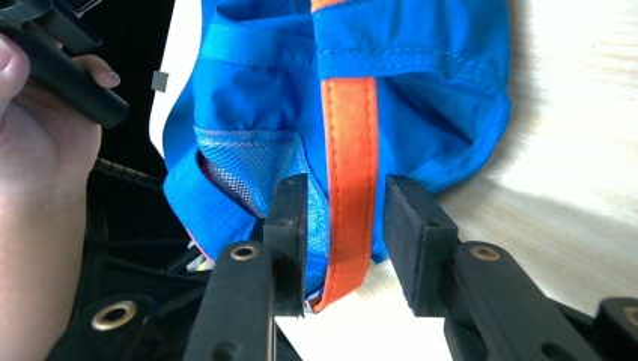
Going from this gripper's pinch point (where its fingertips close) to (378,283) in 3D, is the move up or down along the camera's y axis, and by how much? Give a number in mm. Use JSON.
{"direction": "down", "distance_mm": 34}

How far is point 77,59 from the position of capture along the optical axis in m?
0.20

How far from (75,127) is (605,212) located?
0.27 metres

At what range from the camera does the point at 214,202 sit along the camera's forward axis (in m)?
0.16

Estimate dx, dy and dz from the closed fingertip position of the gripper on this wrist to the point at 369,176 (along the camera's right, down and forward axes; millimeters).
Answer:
(5, -7, -23)

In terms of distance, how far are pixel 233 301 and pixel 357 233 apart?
0.05 m

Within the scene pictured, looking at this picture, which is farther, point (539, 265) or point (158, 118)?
point (158, 118)

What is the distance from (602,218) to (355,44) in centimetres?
7.5

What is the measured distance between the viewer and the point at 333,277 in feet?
0.33

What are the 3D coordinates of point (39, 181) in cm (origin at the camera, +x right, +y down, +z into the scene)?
(-17.5, 0.1, 20.4)

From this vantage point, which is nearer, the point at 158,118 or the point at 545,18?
the point at 545,18

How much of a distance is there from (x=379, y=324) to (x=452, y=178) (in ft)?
0.22

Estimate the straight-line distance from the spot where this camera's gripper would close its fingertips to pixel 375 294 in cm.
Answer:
4.5

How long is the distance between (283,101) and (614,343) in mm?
127

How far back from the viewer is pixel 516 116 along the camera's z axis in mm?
91

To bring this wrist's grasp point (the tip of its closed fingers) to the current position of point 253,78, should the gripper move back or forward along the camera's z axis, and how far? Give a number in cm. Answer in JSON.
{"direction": "forward", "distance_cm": 2.2}

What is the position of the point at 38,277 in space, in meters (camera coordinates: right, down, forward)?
(-0.210, 0.073, 0.243)

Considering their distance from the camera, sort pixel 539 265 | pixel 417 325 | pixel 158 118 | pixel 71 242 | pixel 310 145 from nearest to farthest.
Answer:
pixel 539 265, pixel 417 325, pixel 310 145, pixel 71 242, pixel 158 118

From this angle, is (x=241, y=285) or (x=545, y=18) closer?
(x=241, y=285)

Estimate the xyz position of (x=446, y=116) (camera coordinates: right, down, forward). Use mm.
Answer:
(34, -17, 87)

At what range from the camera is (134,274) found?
1.215 feet

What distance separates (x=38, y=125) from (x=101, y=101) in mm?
36

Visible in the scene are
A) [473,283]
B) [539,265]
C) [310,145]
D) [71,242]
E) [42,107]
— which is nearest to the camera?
[473,283]

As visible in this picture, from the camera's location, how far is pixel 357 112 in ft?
0.28

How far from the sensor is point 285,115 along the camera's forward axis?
5.82 inches

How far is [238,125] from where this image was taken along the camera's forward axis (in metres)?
0.14

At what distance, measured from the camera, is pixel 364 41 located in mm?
79
